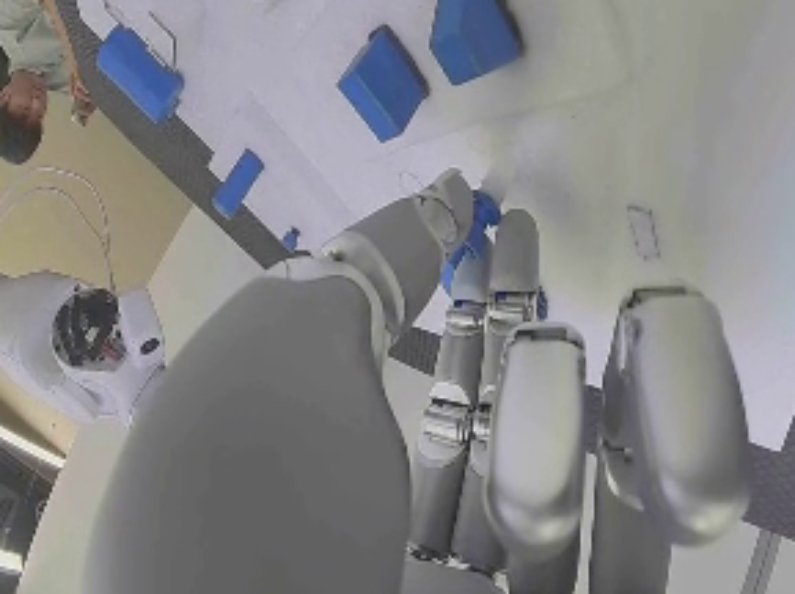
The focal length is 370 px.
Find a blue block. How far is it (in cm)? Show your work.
Pixel: (386, 86)
Endpoints: (360, 52), (409, 116)
Size in pixels = sqrt((409 - 360)**2 + (116 - 52)**2) = 81 px
Actual size ~ 2.0 cm
Distance from the camera = focal length * actual size / size in pixels = 370 * 2.0 / 81 = 9.1 cm
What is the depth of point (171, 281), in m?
1.366
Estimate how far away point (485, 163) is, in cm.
12.3
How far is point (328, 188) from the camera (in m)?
0.214
